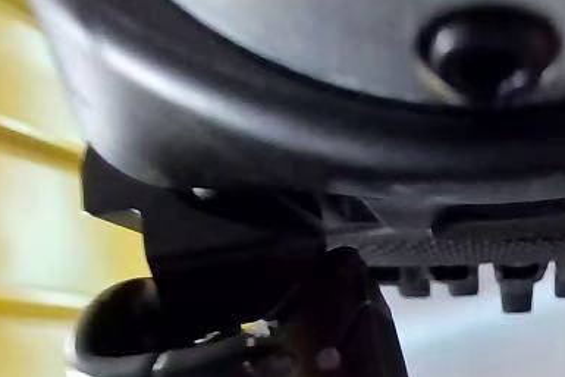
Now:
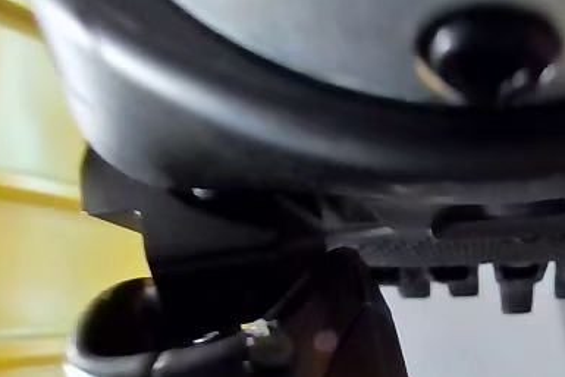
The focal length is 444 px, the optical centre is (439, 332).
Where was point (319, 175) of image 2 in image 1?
on the gripper
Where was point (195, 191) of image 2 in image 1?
on the gripper
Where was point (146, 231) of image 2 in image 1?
on the gripper
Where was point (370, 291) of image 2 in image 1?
on the gripper
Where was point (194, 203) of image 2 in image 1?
on the gripper
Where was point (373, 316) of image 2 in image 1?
on the gripper
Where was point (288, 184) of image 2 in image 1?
on the gripper
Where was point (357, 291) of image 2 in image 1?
on the gripper
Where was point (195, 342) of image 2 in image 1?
on the gripper
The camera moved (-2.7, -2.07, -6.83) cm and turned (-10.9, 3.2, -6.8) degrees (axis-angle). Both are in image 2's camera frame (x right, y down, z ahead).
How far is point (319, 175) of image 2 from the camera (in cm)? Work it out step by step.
Match in image 1: it moves with the camera, so can't triangulate
Estimated depth ~ 5.4 cm
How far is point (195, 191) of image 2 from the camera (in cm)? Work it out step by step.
Match in image 1: it moves with the camera, so can't triangulate
Estimated depth ~ 5.8 cm
